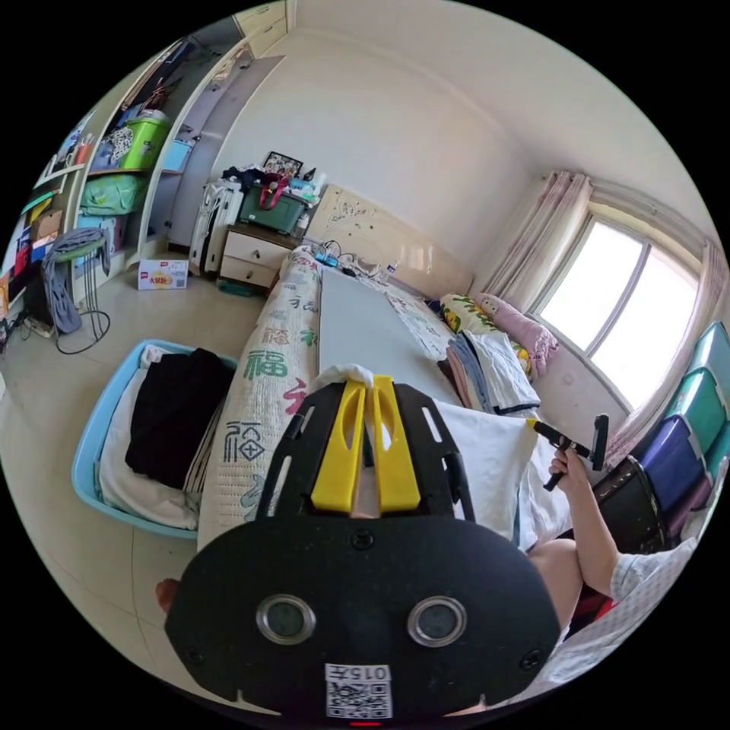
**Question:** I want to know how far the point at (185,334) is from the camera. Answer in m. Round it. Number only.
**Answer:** 1.02

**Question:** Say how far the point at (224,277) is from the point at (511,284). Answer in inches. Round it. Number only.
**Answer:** 114

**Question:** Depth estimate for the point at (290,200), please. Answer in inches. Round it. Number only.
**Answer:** 55

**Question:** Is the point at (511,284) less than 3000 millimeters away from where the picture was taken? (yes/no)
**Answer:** Yes

